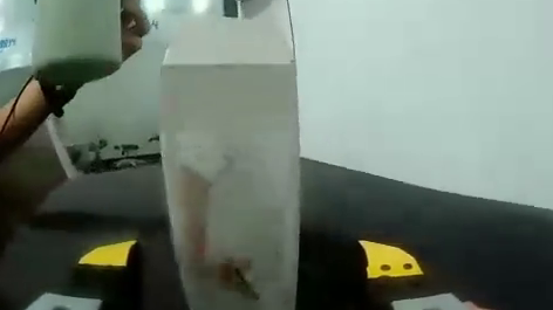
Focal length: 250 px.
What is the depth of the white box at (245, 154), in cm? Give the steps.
Real size ≈ 6.5 cm
Opposite edges: (162, 158), (299, 152)
Size in pixels = sqrt((299 - 162)^2 + (158 - 152)^2) = 137 px
Distance from the camera = focal length * real size / size in pixels = 250 * 6.5 / 137 = 11.9 cm
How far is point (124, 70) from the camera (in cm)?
86.7
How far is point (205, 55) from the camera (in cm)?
10.4
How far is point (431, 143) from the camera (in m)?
0.373
